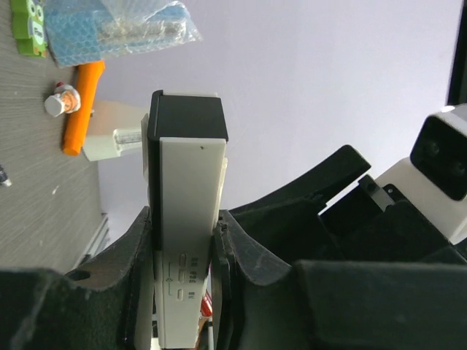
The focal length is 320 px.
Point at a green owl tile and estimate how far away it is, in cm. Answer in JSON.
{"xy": [36, 47], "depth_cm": 37.7}
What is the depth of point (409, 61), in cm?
81.1
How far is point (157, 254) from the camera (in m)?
0.119
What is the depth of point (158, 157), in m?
0.090
